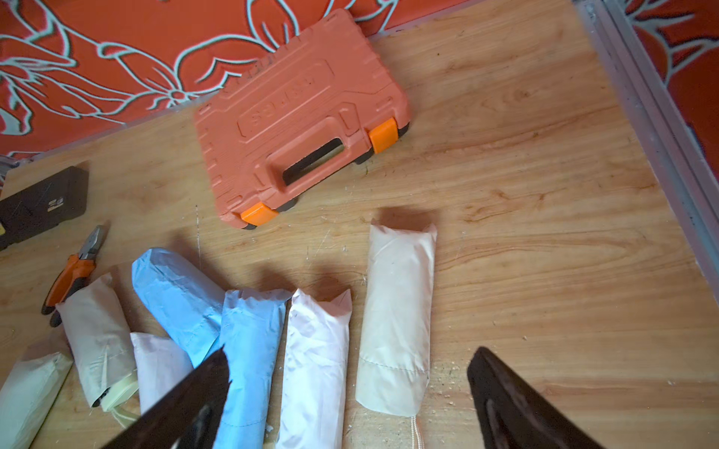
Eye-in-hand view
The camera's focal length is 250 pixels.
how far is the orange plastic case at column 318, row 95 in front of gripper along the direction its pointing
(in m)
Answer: ~0.286 m.
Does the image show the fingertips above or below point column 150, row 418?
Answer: Above.
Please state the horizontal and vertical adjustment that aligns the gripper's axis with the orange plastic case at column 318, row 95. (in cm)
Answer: Left: 4.5 cm, up: 7.6 cm.
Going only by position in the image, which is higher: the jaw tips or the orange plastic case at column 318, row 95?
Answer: The orange plastic case at column 318, row 95.
